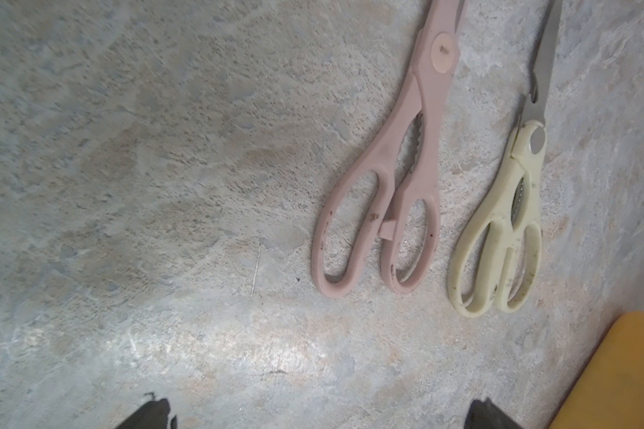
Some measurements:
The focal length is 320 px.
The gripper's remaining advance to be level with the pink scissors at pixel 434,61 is 10.9 cm.
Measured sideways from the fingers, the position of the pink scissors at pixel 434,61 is 5.3 cm to the right.
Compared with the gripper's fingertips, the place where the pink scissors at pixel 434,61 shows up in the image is higher.
